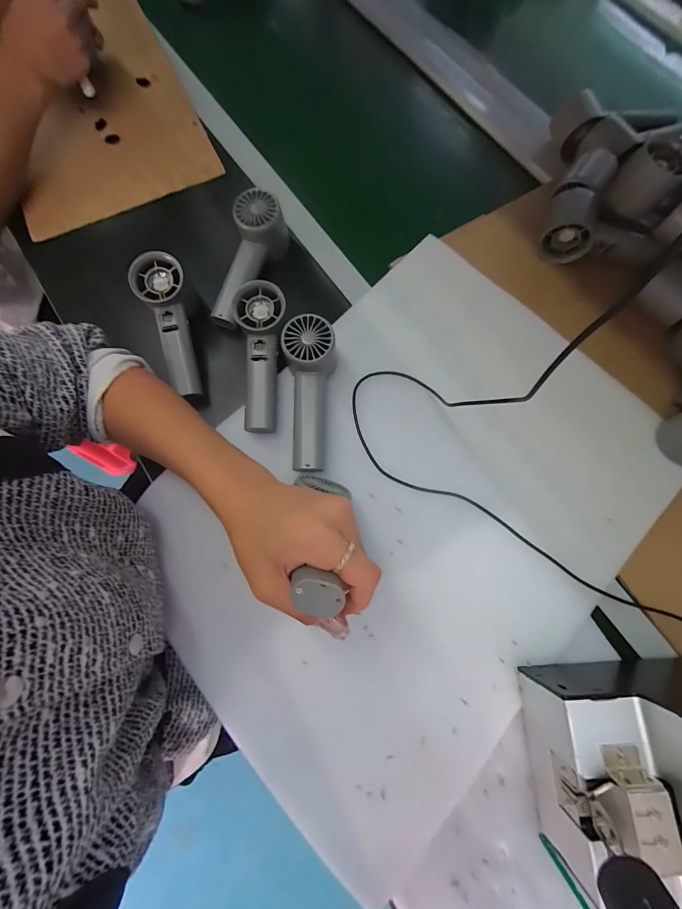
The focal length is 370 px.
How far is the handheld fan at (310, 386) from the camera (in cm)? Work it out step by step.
Endpoints: (306, 313), (312, 472)
Real size ≈ 16.8 cm
Apparent size = sqrt((312 - 306)^2 + (472 - 313)^2) = 159 px
Distance from the camera = focal length * real size / apparent size = 370 * 16.8 / 159 = 39.1 cm
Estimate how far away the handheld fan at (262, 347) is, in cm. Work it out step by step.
Endpoints: (259, 279), (259, 433)
Real size ≈ 16.7 cm
Apparent size = 433 - 279 = 154 px
Distance from the camera = focal length * real size / apparent size = 370 * 16.7 / 154 = 40.1 cm
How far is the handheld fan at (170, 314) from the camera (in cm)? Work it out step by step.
Endpoints: (143, 253), (204, 396)
Real size ≈ 17.8 cm
Apparent size = sqrt((204 - 143)^2 + (396 - 253)^2) = 155 px
Distance from the camera = focal length * real size / apparent size = 370 * 17.8 / 155 = 42.5 cm
